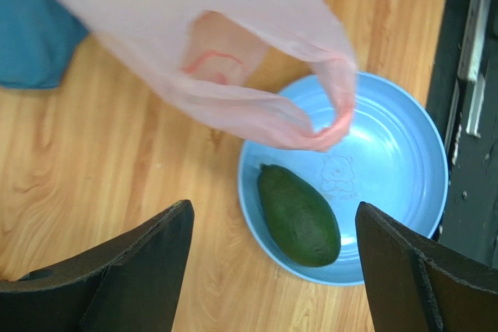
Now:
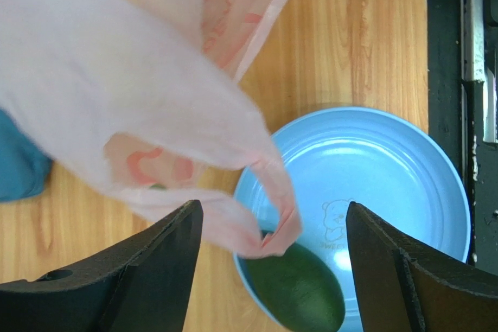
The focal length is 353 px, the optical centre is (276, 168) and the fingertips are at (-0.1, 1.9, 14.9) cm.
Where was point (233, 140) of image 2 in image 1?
[316, 40]
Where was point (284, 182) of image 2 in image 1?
[353, 82]
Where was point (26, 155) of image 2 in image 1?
[49, 46]
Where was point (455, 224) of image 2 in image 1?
[432, 197]
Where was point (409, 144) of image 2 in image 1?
[409, 120]
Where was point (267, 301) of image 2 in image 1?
[266, 227]
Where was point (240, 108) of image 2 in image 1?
[327, 15]
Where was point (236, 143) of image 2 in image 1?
[319, 42]
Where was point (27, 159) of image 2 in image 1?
[49, 50]
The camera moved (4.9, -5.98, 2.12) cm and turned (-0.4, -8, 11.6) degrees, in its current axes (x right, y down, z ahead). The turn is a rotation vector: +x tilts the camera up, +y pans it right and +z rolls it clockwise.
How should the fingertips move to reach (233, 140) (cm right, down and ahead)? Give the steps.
In image 1: (316, 40)
Lens distortion: small
Corrected for the turn = (316, 40) rotated by (0.4, 8, -11.6) degrees = (339, 24)
Shift in y = 24 - 140 = -116 px
Pixels from centre = 24 - 168 = -144 px
Depth = (focal length * move down - pixels from centre * move ahead) / shift = (353 * (-5.98) - (-144) * 2.12) / (-116) = (-2110.94 - (-305.28)) / (-116) = -1805.66 / (-116) = 15.6 cm
Right of the camera = (x - centre x) * depth / focal length = (233 - 276) * 15.6 / 353 = -1.9 cm
Down from the camera = (y - centre y) * depth / focal length = (140 - 168) * 15.6 / 353 = -1.2 cm
From the fingertips = (right, down, depth) - fingertips = (-1.9, -1.2, 15.6) - (-0.1, 1.9, 14.9) = (-1.8, -3.1, 0.7) cm
Would the fingertips close on that exact spot? no
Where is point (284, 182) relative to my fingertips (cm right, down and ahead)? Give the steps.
In image 1: (353, 82)
Lens distortion: small
Corrected for the turn = (353, 82) rotated by (0.4, 8, -11.6) degrees = (386, 57)
Shift in y = 57 - 182 = -125 px
Pixels from centre = 57 - 168 = -111 px
Depth = (focal length * move down - pixels from centre * move ahead) / shift = (353 * (-5.98) - (-111) * 2.12) / (-125) = (-2110.94 - (-235.32)) / (-125) = -1875.62 / (-125) = 15.0 cm
Right of the camera = (x - centre x) * depth / focal length = (284 - 276) * 15.0 / 353 = 0.3 cm
Down from the camera = (y - centre y) * depth / focal length = (182 - 168) * 15.0 / 353 = 0.6 cm
From the fingertips = (right, down, depth) - fingertips = (0.3, 0.6, 15.0) - (-0.1, 1.9, 14.9) = (0.4, -1.3, 0.1) cm
Would the fingertips close on that exact spot? maybe
